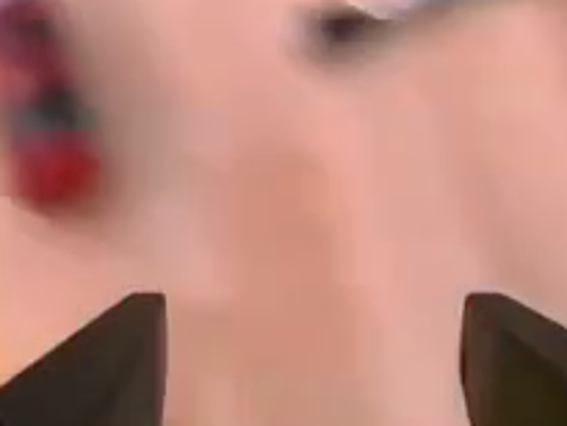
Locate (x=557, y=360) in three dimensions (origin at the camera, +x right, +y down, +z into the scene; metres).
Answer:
(0.026, 0.014, 0.086)

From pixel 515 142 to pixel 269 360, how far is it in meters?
0.11

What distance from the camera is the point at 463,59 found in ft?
1.05

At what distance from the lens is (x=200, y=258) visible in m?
0.30

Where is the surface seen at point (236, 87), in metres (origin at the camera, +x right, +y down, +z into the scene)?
(-0.017, -0.045, 0.320)

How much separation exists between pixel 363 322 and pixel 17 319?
4.43 inches

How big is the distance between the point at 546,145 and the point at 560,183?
0.01 meters

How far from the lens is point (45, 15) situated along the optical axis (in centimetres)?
30.5

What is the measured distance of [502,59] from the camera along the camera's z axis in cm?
32.1

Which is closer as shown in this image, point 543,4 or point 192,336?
point 192,336

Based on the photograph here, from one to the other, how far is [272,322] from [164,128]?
79 mm

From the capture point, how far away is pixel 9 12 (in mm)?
297

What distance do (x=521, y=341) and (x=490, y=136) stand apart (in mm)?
228

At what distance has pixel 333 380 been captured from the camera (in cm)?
28.4

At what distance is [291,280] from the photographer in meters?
0.29

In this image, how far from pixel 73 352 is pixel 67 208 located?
0.23 metres

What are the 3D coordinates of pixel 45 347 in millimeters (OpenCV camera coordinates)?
(-77, 43, 289)

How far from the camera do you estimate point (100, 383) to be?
0.08m

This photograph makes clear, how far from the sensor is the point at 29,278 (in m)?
0.30
